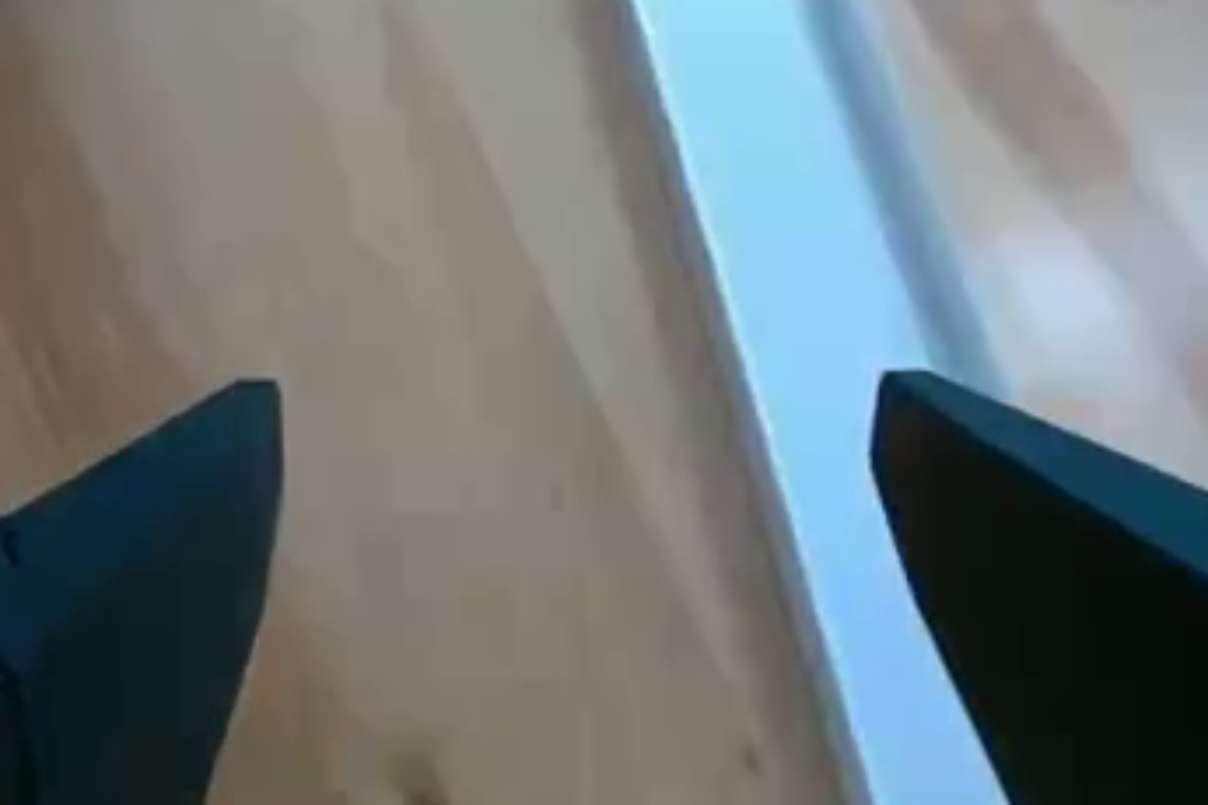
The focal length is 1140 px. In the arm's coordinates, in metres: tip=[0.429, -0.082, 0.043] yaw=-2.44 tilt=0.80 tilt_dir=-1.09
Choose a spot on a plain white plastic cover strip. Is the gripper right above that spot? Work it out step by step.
Plain white plastic cover strip: pixel (807, 197)
Where the gripper would land: (477, 558)
Offset right in the image ~ 0.062 m
Offset up in the image ~ 0.069 m
Image right, in the arm's axes = (cos(yaw), sin(yaw)) = (cos(-2.44), sin(-2.44)) = (-0.764, -0.645)
Image up, in the arm's axes = (-sin(yaw), cos(yaw)) = (0.645, -0.764)
Move = offset right * image right + offset up * image up = 0.062 * (-0.764, -0.645) + 0.069 * (0.645, -0.764) = (-0.003, -0.093) m
New position = tip + move = (0.429, -0.082) + (-0.003, -0.093) = (0.426, -0.175) m
Distance to move = sqrt((-0.003)**2 + (-0.093)**2) = 0.093 m
Lined up (within 0.02 m)? 0.093 >= 0.02, so no
